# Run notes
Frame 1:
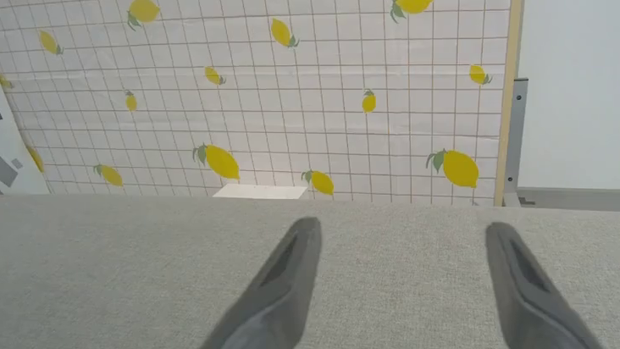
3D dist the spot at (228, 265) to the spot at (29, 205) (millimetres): 359
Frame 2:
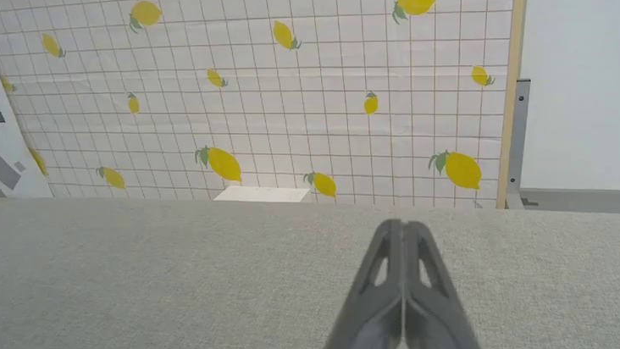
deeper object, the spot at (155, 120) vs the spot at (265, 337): spot at (155, 120)
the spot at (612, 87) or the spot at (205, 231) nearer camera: spot at (205, 231)
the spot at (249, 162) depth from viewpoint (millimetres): 1081
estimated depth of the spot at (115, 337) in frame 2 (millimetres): 316
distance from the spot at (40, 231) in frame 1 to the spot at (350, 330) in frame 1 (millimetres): 381
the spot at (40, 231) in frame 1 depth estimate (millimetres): 496
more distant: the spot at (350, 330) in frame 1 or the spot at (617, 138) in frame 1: spot at (617, 138) in frame 1
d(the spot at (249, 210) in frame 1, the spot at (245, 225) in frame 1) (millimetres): 45
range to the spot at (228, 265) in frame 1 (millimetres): 376
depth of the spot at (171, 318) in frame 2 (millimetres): 324
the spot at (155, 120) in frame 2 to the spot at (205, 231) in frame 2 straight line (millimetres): 743
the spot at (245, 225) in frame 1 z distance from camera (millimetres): 447
